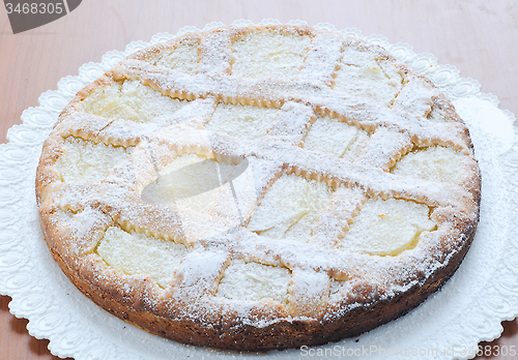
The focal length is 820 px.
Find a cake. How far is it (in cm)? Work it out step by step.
Location: (260, 189)
Endpoints: (36, 192), (478, 183)
Size in pixels = sqrt((478 - 36)^2 + (192 - 183)^2) = 442 px
Physical size: about 26.0 cm
Depth = focal length * physical size / size in pixels = 820 * 26.0 / 442 = 48.2 cm
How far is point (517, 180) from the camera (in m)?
0.523
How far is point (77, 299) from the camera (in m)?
0.464
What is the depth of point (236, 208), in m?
0.469
